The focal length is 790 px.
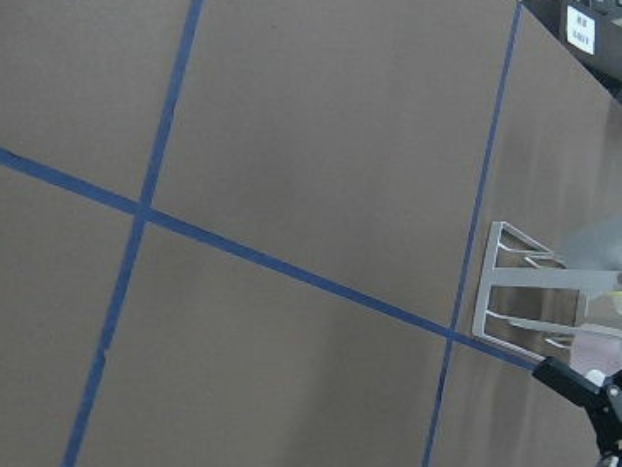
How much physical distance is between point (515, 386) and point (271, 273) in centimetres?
40.6

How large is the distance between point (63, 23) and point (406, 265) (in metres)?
0.390

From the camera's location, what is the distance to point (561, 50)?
991mm

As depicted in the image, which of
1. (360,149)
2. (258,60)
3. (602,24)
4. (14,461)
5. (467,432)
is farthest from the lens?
(602,24)

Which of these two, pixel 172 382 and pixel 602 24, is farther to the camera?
pixel 602 24

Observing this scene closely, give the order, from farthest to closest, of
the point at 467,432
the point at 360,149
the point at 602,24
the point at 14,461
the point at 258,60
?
the point at 602,24, the point at 467,432, the point at 360,149, the point at 258,60, the point at 14,461

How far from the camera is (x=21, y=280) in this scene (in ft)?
1.682

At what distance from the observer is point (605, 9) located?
4.123 ft

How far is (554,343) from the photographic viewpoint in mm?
980

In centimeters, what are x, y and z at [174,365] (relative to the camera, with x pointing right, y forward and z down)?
(-10.1, 59.1, 9.9)

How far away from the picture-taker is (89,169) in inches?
21.55

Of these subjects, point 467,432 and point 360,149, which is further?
point 467,432

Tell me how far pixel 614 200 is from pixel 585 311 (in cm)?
17.6

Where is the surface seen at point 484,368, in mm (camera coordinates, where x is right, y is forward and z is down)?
(195, 873, 152)

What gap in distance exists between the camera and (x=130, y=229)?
568 millimetres

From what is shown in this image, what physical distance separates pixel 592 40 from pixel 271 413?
2.513 ft

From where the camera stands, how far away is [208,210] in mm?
615

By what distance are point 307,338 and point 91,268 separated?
213 millimetres

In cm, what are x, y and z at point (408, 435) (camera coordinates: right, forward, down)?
(9.7, 78.0, 20.2)

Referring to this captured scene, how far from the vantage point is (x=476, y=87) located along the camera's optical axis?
864 mm

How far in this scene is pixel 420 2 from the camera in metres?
0.797

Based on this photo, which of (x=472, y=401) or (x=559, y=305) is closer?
(x=472, y=401)

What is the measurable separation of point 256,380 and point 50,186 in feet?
0.749
